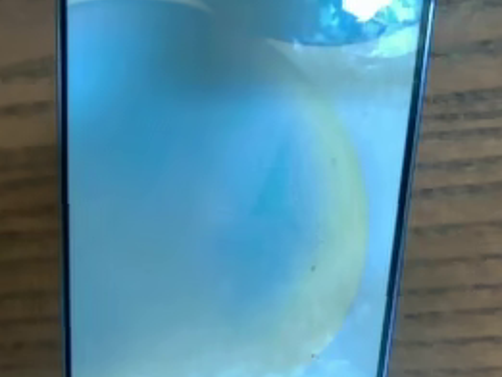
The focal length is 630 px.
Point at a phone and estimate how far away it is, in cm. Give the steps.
Position in the image: (243, 25)
Edges: (64, 221), (404, 221)
Span in pixels = 404 - 64 = 340 px
Real span ~ 7.4 cm
Distance = focal length * real span / span in pixels = 630 * 7.4 / 340 = 13.7 cm
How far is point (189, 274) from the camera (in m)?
0.138
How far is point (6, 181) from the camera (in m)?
0.143
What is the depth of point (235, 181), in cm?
13.3
